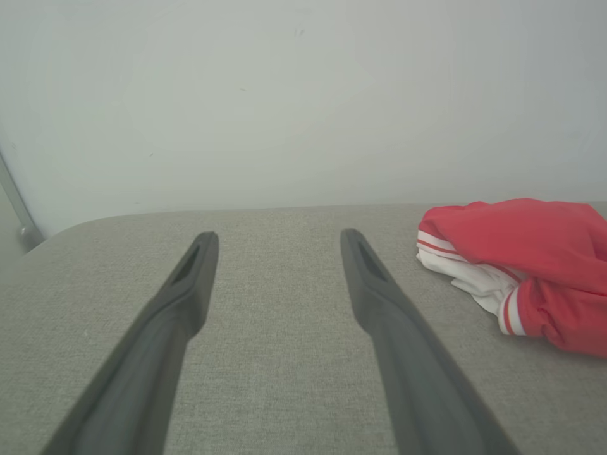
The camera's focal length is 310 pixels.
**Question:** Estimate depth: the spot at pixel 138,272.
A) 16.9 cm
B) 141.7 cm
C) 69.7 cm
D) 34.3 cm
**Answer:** D) 34.3 cm

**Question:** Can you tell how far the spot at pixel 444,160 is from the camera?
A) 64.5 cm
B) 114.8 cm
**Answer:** A) 64.5 cm

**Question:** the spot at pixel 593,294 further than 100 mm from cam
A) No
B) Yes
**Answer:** B) Yes

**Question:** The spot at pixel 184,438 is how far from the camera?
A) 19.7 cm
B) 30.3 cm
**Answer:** A) 19.7 cm

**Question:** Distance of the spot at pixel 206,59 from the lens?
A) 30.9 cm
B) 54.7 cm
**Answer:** B) 54.7 cm

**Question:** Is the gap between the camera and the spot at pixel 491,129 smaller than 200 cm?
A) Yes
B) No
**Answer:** A) Yes

